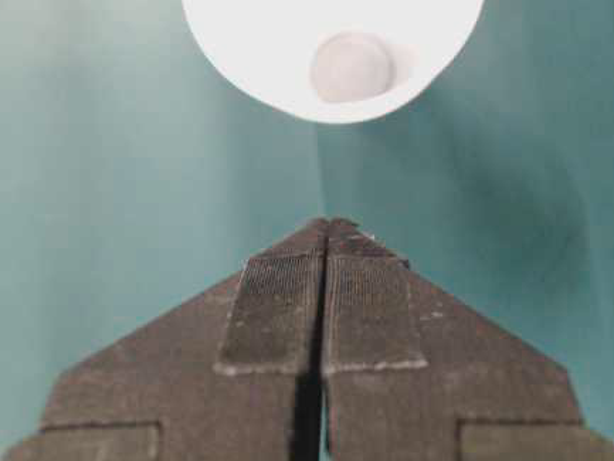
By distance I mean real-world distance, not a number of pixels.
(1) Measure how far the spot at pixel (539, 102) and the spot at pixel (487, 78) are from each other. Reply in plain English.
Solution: As the crow flies, the spot at pixel (539, 102) to the spot at pixel (487, 78) is 19 mm.
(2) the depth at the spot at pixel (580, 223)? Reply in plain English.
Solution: The distance from the camera to the spot at pixel (580, 223) is 290 mm.
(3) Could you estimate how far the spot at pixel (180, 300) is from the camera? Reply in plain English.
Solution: The distance between the lens and the spot at pixel (180, 300) is 298 mm.
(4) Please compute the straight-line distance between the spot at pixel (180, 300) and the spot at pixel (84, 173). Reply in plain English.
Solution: From the spot at pixel (180, 300) to the spot at pixel (84, 173) it is 54 mm.
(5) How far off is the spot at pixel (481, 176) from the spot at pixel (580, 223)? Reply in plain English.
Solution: The direct distance between the spot at pixel (580, 223) and the spot at pixel (481, 176) works out to 35 mm.
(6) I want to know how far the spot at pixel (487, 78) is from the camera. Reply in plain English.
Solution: In camera coordinates, the spot at pixel (487, 78) has a depth of 302 mm.
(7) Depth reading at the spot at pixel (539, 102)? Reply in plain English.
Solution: The distance from the camera to the spot at pixel (539, 102) is 299 mm.
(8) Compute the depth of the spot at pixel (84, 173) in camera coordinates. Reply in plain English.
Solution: The camera is separated from the spot at pixel (84, 173) by 309 mm.
